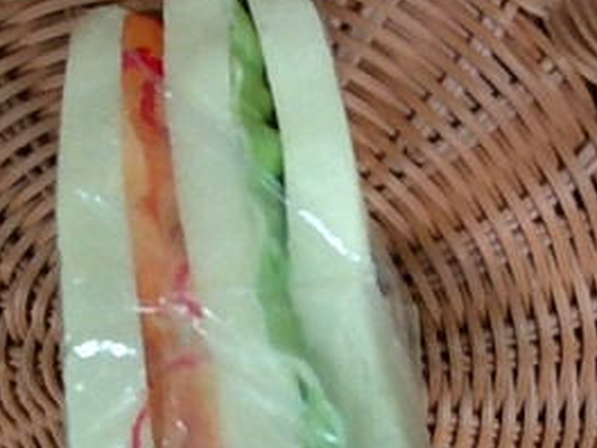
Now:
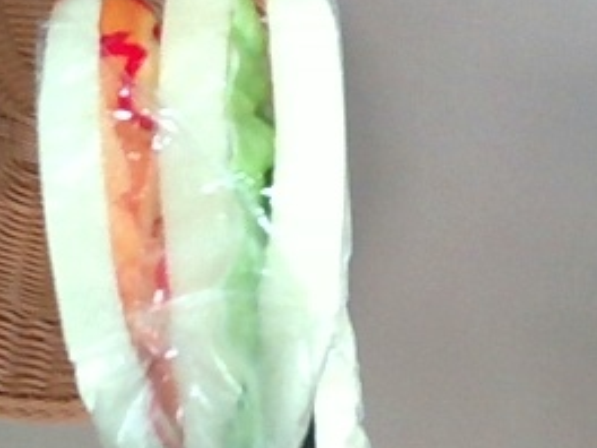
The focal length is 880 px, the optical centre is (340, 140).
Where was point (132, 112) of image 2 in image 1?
moved
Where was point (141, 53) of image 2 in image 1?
moved
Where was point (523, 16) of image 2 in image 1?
out of view
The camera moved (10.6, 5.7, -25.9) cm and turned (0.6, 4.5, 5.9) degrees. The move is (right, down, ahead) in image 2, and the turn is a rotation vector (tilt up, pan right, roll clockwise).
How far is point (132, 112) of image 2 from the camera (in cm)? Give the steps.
Same point in image 1: it moved, so can't triangulate
Estimated depth: about 14.9 cm
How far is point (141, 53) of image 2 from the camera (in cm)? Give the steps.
Same point in image 1: it moved, so can't triangulate
Estimated depth: about 15.5 cm
